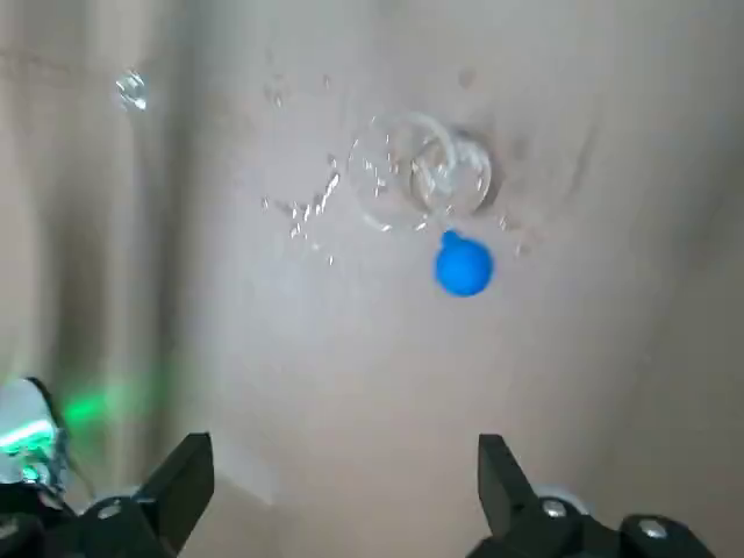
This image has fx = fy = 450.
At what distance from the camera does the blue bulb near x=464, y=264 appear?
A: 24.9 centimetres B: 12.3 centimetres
A
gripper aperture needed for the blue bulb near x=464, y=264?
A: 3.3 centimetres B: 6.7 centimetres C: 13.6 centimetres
A
